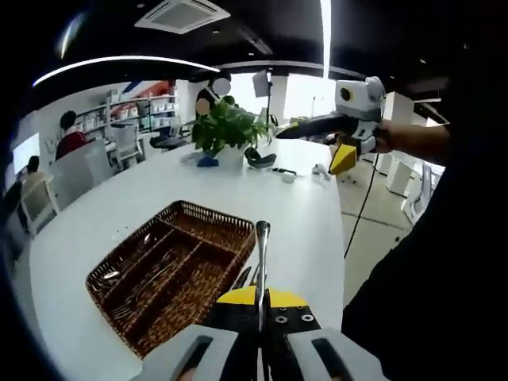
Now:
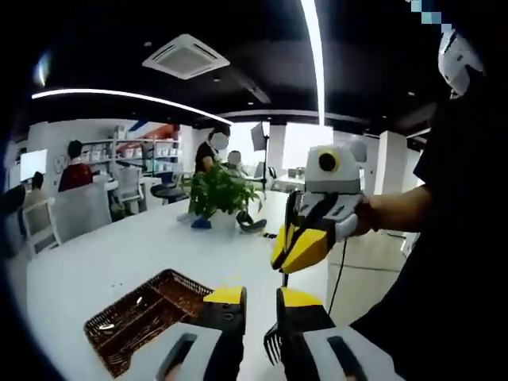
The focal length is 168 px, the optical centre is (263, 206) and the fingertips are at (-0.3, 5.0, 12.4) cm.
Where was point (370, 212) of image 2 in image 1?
[386, 136]
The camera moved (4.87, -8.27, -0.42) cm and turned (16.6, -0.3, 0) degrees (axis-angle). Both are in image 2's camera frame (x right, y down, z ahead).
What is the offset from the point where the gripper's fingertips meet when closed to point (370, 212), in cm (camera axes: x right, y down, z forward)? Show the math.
Same point in image 1: (386, 136)
Lens distortion: too large to triangulate
Estimated depth ≈ 22.5 cm
Right of the camera ≈ 16.8 cm
Down from the camera ≈ 0.9 cm
Offset = (right, down, depth) − fingertips = (16.8, 0.9, 22.5) − (-0.3, 5.0, 12.4) = (17.1, -4.1, 10.1) cm
Between the fingers? no
